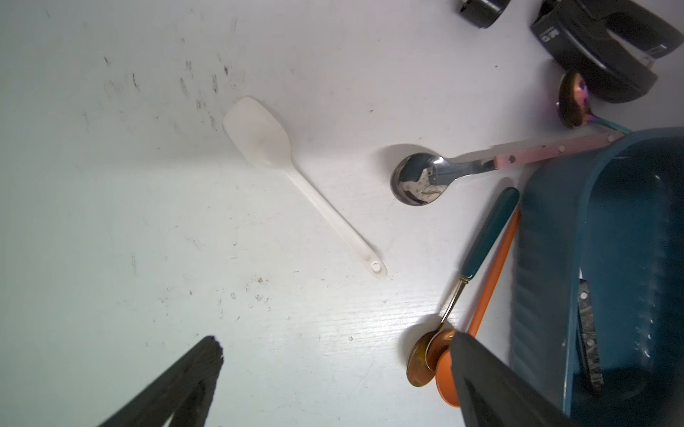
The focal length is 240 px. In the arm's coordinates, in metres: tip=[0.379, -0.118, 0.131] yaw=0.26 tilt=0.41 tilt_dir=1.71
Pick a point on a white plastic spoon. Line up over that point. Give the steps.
White plastic spoon: at (293, 173)
Spot straight below the gripper: (332, 262)
Gap right in the picture ≈ -0.033 m
Gap up in the picture ≈ 0.074 m
Picture right, in the arm's axes = (cos(yaw), sin(yaw)) = (cos(0.26), sin(0.26)) = (0.966, 0.257)
Picture up, in the arm's axes = (-sin(yaw), cos(yaw)) = (-0.257, 0.966)
Move = gap right × picture right + gap up × picture up = -0.033 × (0.966, 0.257) + 0.074 × (-0.257, 0.966) = (-0.051, 0.063) m
New position = tip + move = (0.379, -0.118) + (-0.051, 0.063) = (0.328, -0.055) m
Distance to move = √((-0.051)² + 0.063²) = 0.081 m
Lined up before moving (within 0.02 m)? 0.081 ≥ 0.02, so no
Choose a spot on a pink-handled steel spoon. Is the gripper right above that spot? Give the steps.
Pink-handled steel spoon: at (422, 177)
Spot straight below the gripper: (332, 262)
Gap right in the picture ≈ 0.070 m
Gap up in the picture ≈ 0.068 m
Picture right, in the arm's axes = (cos(yaw), sin(yaw)) = (cos(0.26), sin(0.26)) = (0.966, 0.257)
Picture up, in the arm's axes = (-sin(yaw), cos(yaw)) = (-0.257, 0.966)
Move = gap right × picture right + gap up × picture up = 0.070 × (0.966, 0.257) + 0.068 × (-0.257, 0.966) = (0.050, 0.084) m
New position = tip + move = (0.379, -0.118) + (0.050, 0.084) = (0.429, -0.034) m
Distance to move = √(0.050² + 0.084²) = 0.098 m
Lined up (within 0.02 m)? 0.098 ≥ 0.02, so no
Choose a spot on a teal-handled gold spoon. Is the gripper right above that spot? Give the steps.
Teal-handled gold spoon: at (484, 236)
Spot straight below the gripper: (332, 262)
Gap right in the picture ≈ 0.133 m
Gap up in the picture ≈ 0.022 m
Picture right, in the arm's axes = (cos(yaw), sin(yaw)) = (cos(0.26), sin(0.26)) = (0.966, 0.257)
Picture up, in the arm's axes = (-sin(yaw), cos(yaw)) = (-0.257, 0.966)
Move = gap right × picture right + gap up × picture up = 0.133 × (0.966, 0.257) + 0.022 × (-0.257, 0.966) = (0.123, 0.055) m
New position = tip + move = (0.379, -0.118) + (0.123, 0.055) = (0.502, -0.063) m
Distance to move = √(0.123² + 0.055²) = 0.135 m
Lined up (within 0.02 m)? 0.135 ≥ 0.02, so no
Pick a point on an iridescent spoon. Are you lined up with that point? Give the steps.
Iridescent spoon: at (573, 99)
Spot straight below the gripper: (332, 262)
Gap right in the picture ≈ 0.200 m
Gap up in the picture ≈ 0.128 m
Picture right, in the arm's axes = (cos(yaw), sin(yaw)) = (cos(0.26), sin(0.26)) = (0.966, 0.257)
Picture up, in the arm's axes = (-sin(yaw), cos(yaw)) = (-0.257, 0.966)
Move = gap right × picture right + gap up × picture up = 0.200 × (0.966, 0.257) + 0.128 × (-0.257, 0.966) = (0.160, 0.175) m
New position = tip + move = (0.379, -0.118) + (0.160, 0.175) = (0.539, 0.057) m
Distance to move = √(0.160² + 0.175²) = 0.237 m
Lined up (within 0.02 m)? 0.237 ≥ 0.02, so no
